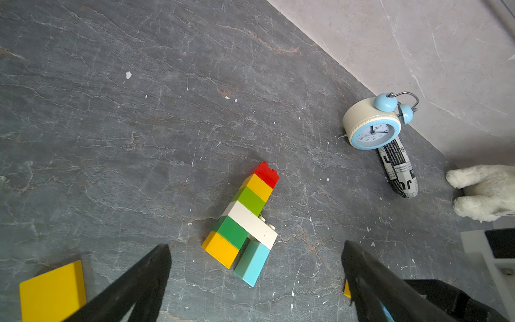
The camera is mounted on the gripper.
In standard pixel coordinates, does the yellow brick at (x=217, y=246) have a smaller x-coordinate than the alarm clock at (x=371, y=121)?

yes

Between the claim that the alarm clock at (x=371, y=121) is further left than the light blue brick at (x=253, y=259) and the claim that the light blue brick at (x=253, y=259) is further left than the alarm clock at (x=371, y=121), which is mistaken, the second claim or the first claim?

the first claim

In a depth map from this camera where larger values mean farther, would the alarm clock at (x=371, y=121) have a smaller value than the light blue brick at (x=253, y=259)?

no

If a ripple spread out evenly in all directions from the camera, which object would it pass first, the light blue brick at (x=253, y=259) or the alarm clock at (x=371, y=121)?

the light blue brick

